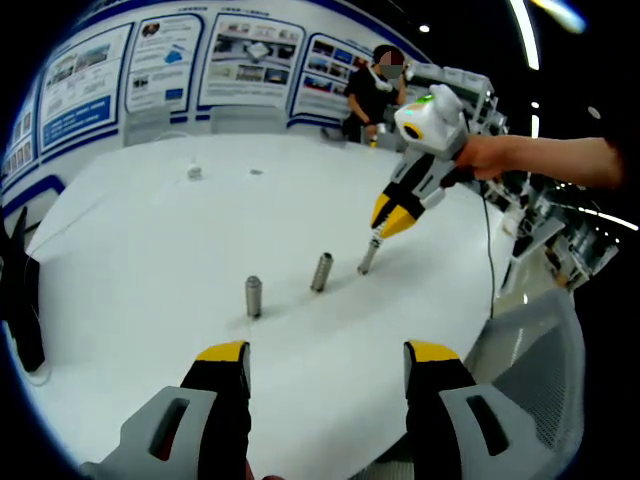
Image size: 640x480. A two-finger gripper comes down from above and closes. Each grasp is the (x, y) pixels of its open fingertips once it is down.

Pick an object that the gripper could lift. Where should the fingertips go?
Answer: [[240, 293], [267, 307]]

